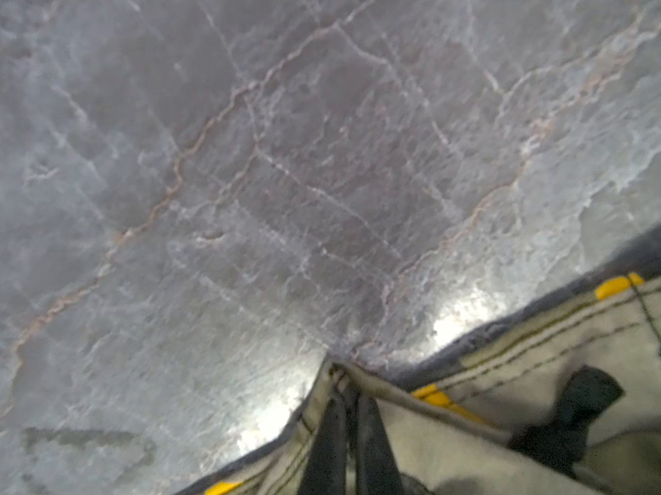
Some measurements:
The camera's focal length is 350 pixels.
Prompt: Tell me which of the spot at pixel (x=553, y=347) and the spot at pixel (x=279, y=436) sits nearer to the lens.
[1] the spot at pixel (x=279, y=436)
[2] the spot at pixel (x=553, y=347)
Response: [2] the spot at pixel (x=553, y=347)

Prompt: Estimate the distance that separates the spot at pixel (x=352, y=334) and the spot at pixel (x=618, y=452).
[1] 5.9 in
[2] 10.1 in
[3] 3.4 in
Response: [3] 3.4 in

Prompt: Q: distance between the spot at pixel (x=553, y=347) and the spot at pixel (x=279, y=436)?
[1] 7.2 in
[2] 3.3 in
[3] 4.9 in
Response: [2] 3.3 in

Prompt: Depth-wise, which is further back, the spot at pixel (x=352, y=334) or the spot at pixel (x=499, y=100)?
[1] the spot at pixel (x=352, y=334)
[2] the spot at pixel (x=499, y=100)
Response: [1] the spot at pixel (x=352, y=334)

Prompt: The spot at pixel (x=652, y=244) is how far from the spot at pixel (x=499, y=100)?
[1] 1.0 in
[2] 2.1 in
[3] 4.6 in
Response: [2] 2.1 in

